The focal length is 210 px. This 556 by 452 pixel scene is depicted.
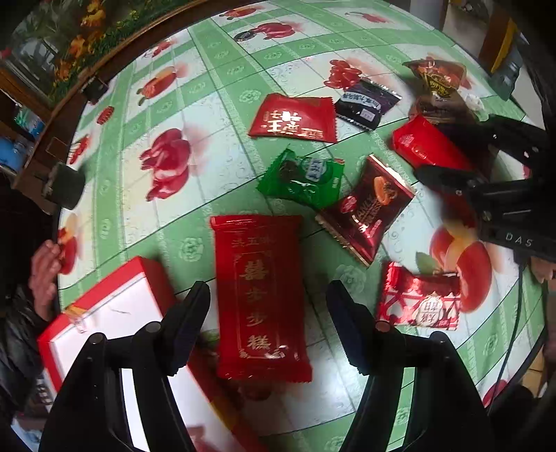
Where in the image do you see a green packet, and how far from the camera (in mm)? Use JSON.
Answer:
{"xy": [302, 177], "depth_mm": 138}

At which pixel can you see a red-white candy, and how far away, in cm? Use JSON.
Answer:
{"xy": [420, 303], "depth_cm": 10.2}

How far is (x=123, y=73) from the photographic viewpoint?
0.321 meters

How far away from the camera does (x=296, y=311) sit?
4.74 inches

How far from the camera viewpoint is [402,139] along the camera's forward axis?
0.427 feet

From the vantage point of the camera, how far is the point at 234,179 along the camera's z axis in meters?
0.166

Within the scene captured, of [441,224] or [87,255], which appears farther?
[87,255]

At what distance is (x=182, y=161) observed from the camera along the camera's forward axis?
0.185 meters

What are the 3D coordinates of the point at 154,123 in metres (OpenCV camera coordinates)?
(-0.138, -0.128, 0.215)

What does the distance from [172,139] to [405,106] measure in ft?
0.795

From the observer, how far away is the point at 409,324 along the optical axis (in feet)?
0.339

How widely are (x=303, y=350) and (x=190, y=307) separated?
0.076 m

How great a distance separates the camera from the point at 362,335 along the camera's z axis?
6.9 centimetres

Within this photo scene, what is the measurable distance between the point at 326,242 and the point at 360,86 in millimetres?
145

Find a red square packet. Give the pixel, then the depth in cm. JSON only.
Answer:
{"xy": [295, 118], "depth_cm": 15.4}

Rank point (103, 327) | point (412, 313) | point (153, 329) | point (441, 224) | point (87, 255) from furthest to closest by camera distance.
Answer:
1. point (87, 255)
2. point (103, 327)
3. point (441, 224)
4. point (412, 313)
5. point (153, 329)

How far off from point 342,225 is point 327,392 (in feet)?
0.377

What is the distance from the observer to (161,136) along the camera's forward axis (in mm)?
203

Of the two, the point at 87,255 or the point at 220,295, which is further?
the point at 87,255

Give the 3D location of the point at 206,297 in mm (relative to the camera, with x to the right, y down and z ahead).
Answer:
(-32, 36, 105)
